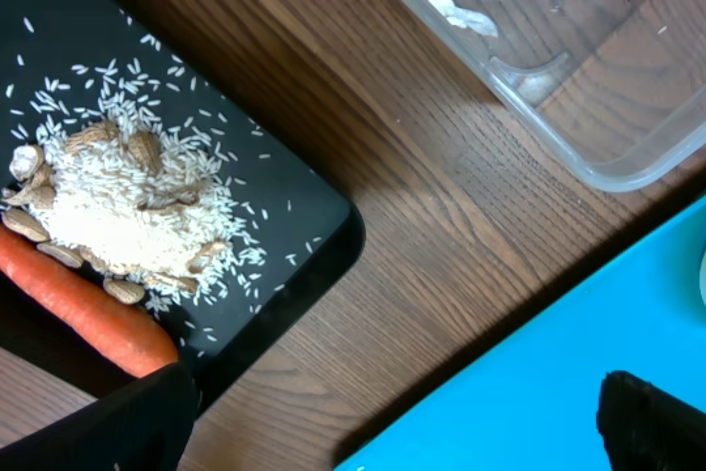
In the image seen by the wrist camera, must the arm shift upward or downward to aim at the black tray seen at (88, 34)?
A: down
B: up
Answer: B: up
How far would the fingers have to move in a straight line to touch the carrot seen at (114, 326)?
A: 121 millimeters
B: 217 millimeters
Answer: B: 217 millimeters
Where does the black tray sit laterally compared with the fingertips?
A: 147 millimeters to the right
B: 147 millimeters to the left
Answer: B: 147 millimeters to the left
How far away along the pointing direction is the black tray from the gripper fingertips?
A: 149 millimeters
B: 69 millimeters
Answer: A: 149 millimeters
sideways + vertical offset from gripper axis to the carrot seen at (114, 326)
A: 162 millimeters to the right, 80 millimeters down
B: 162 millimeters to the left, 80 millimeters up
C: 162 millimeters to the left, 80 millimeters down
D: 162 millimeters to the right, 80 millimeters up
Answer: C: 162 millimeters to the left, 80 millimeters down
